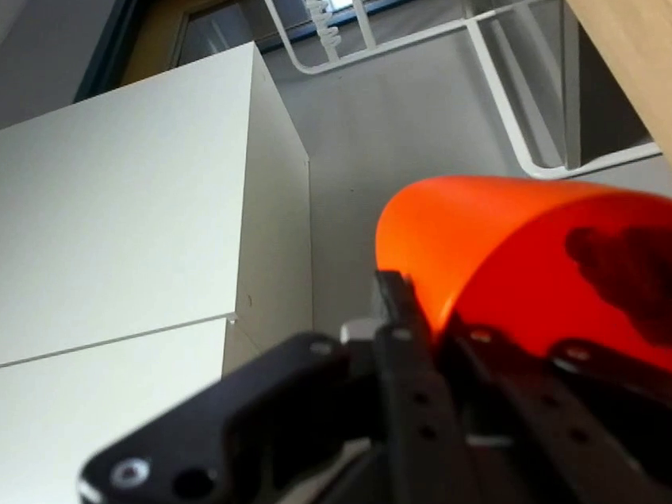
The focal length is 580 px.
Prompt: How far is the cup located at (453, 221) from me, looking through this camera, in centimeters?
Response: Depth: 16.9 cm.

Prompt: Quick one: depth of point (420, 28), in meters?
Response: 1.681 m.

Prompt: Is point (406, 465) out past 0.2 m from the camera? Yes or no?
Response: No.

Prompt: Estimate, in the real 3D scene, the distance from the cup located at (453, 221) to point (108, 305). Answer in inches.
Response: Best guess: 29.6 in.

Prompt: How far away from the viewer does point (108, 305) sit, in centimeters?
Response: Roughly 82.0 cm.

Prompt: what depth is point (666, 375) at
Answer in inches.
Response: Approximately 4.6 in.

